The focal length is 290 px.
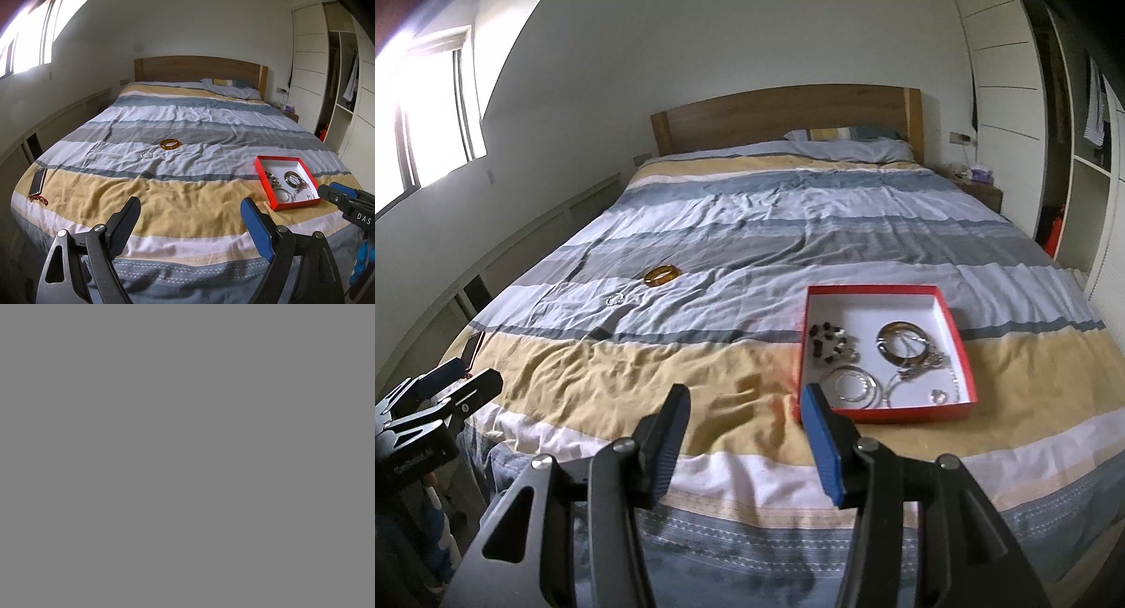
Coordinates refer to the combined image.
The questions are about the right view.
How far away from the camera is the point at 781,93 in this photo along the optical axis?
55.53 inches

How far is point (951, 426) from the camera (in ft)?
0.770

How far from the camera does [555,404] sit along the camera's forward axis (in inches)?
13.75

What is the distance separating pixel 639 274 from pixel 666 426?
22.63 inches

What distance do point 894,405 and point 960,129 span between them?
7.035 ft

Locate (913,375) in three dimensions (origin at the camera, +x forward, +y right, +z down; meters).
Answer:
(0.305, 0.206, 0.074)

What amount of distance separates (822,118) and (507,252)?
2017 millimetres

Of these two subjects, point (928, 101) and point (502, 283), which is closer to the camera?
point (502, 283)

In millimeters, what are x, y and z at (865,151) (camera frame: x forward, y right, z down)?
(1303, 660, -902)

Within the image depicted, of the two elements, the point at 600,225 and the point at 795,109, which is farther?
the point at 795,109

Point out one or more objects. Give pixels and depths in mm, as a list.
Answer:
- bedspread (797, 223): 697 mm

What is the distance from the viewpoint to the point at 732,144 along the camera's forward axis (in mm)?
1676

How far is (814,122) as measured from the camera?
1.483 metres

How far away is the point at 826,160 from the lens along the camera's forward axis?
1.336 metres

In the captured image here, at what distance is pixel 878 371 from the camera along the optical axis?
32.4 centimetres

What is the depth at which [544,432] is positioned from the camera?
311mm

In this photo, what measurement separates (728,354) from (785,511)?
214 mm
